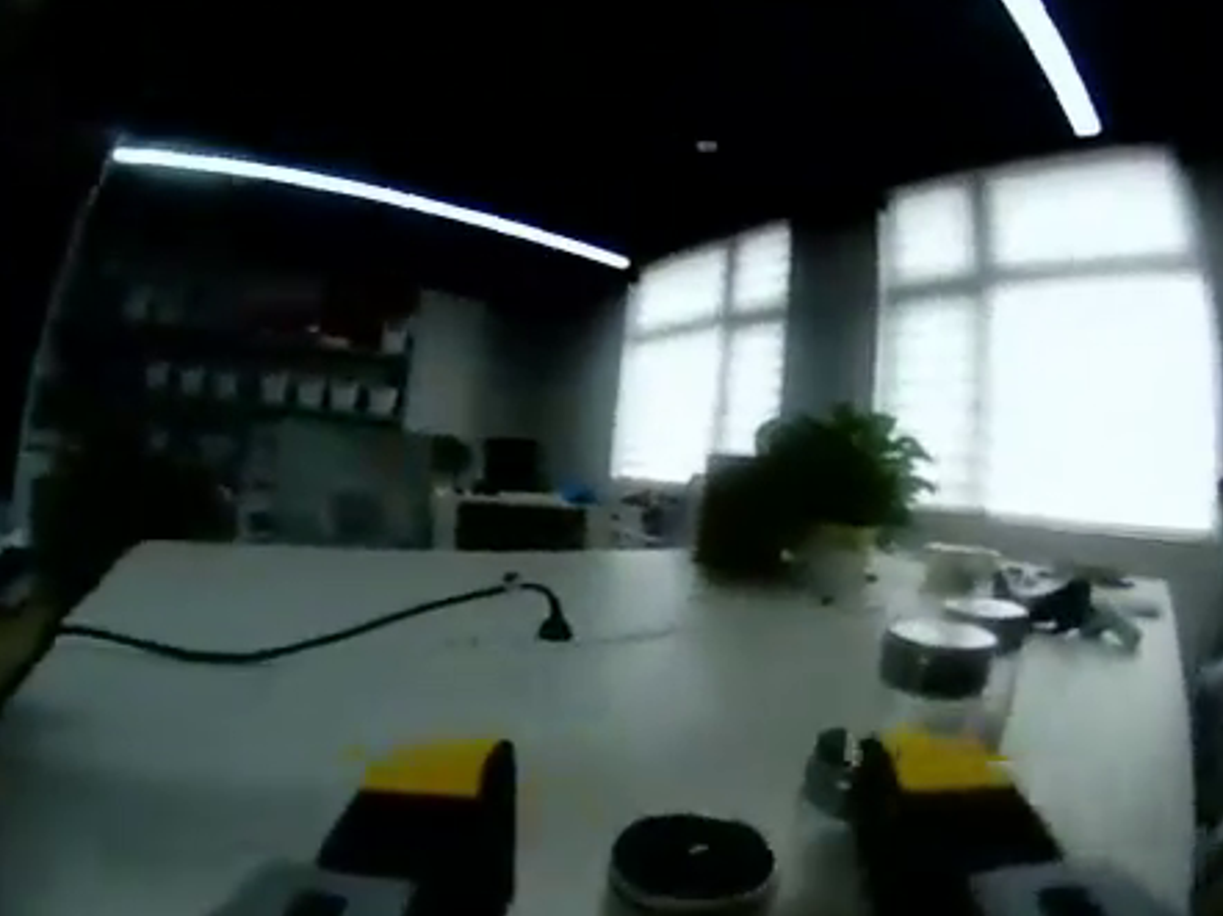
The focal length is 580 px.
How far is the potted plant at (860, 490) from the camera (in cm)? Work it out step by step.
Real size ≈ 29.0 cm
Endpoints: (785, 515), (919, 471)
Size in pixels = √((919 − 785)² + (515 − 471)²) = 141 px
Depth = focal length × real size ÷ size in pixels = 580 × 29.0 ÷ 141 = 119.3 cm
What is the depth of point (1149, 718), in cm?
39.9
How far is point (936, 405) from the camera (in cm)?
275.1
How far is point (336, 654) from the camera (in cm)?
43.9
